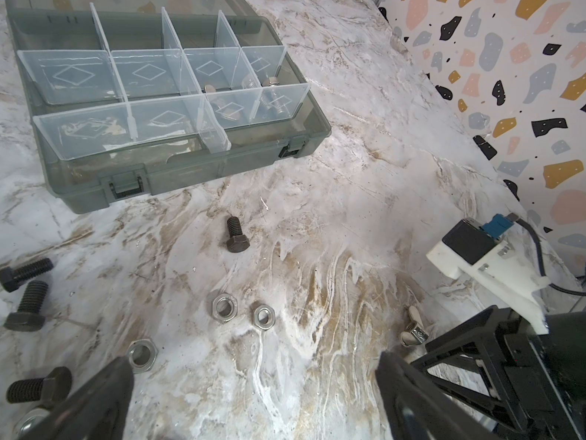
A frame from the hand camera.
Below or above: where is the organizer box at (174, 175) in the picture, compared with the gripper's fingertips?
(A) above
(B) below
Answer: A
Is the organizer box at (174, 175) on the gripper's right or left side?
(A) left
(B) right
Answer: A
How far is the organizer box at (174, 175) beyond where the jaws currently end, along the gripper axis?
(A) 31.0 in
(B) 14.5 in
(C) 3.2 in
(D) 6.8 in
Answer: D
